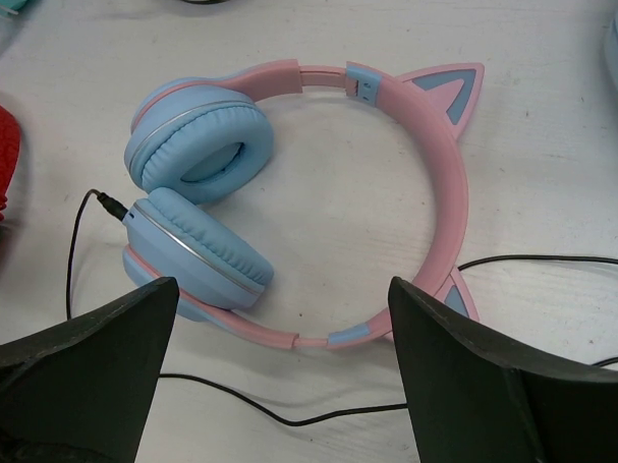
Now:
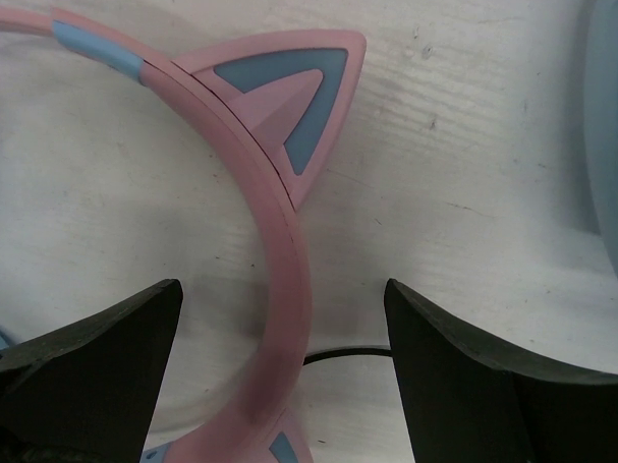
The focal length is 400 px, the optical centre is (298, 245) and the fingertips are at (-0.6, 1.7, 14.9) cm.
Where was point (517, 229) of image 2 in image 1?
[597, 166]
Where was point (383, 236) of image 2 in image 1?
[506, 178]
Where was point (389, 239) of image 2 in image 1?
[510, 179]
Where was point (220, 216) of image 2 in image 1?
[402, 174]
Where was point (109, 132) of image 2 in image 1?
[343, 137]
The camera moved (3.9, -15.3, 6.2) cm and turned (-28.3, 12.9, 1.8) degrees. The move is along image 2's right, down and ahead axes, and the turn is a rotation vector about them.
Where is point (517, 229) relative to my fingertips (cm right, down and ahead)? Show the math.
Match in image 1: (597, 166)
Lens distortion: small
With the camera's turn undone = (597, 166) rotated by (28.3, -12.9, -1.8) degrees = (521, -62)
Shift in y = -62 - 229 = -291 px
Pixels from centre = -62 - 245 = -307 px
Depth = (focal length * move down - pixels from centre * move ahead) / shift = (400 * (-15.3) - (-307) * 6.2) / (-291) = (-6120 - (-1903.4)) / (-291) = -4216.6 / (-291) = 14.5 cm
Right of the camera = (x - centre x) * depth / focal length = (517 - 298) * 14.5 / 400 = 7.9 cm
Down from the camera = (y - centre y) * depth / focal length = (229 - 245) * 14.5 / 400 = -0.6 cm
Offset = (right, down, depth) - fingertips = (7.9, -0.6, 14.5) - (-0.6, 1.7, 14.9) = (8.5, -2.3, -0.4) cm
Is that point where the fingertips would close? no
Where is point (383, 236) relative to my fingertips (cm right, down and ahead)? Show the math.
Match in image 1: (506, 178)
Lens distortion: small
With the camera's turn undone = (506, 178) rotated by (28.3, -12.9, -1.8) degrees = (429, -52)
Shift in y = -52 - 236 = -288 px
Pixels from centre = -52 - 245 = -297 px
Depth = (focal length * move down - pixels from centre * move ahead) / shift = (400 * (-15.3) - (-297) * 6.2) / (-288) = (-6120 - (-1841.4)) / (-288) = -4278.6 / (-288) = 14.9 cm
Right of the camera = (x - centre x) * depth / focal length = (383 - 298) * 14.9 / 400 = 3.2 cm
Down from the camera = (y - centre y) * depth / focal length = (236 - 245) * 14.9 / 400 = -0.3 cm
Offset = (right, down, depth) - fingertips = (3.2, -0.3, 14.9) - (-0.6, 1.7, 14.9) = (3.8, -2.0, 0.0) cm
Is that point where the fingertips would close? no
